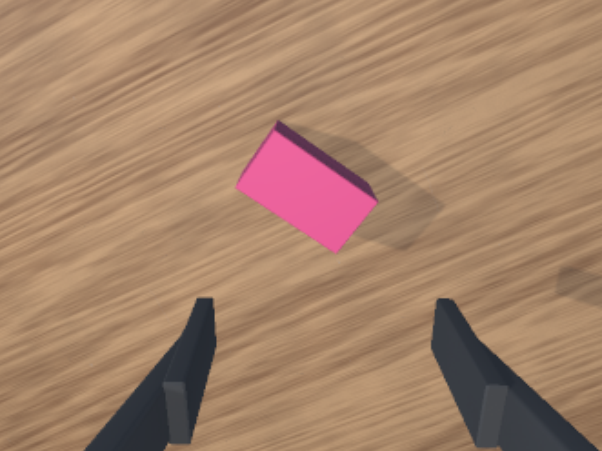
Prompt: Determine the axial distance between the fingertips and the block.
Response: Looks like 0.119 m.

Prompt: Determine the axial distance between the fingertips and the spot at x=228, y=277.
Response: Looks like 0.161 m.

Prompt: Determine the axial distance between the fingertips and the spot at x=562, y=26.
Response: Looks like 0.160 m.

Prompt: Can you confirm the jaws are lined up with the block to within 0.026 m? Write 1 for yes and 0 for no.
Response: 1

